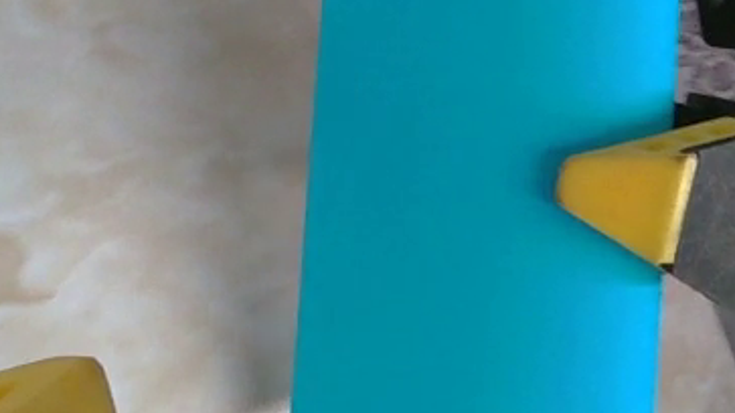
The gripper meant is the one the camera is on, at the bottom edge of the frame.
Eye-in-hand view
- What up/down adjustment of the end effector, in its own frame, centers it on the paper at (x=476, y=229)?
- down 7.1 centimetres
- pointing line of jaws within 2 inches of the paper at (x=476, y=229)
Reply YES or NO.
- NO
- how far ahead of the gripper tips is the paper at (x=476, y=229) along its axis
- 14.0 centimetres
